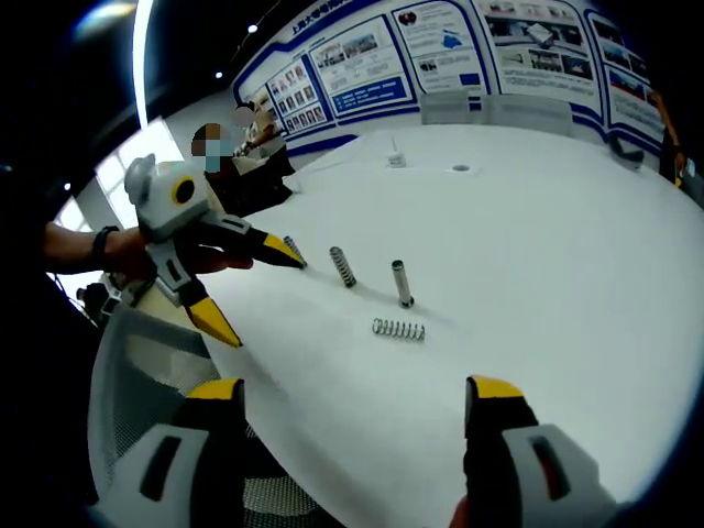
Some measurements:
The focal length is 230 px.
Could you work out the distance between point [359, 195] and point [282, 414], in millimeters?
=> approx. 443 mm
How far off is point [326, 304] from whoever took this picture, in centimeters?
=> approx. 28.5 cm
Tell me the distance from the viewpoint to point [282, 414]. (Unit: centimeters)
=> approx. 19.1 cm
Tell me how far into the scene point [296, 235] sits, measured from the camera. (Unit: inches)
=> approx. 17.7 in
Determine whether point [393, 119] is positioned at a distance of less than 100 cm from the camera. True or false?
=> false
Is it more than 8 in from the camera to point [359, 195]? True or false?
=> true
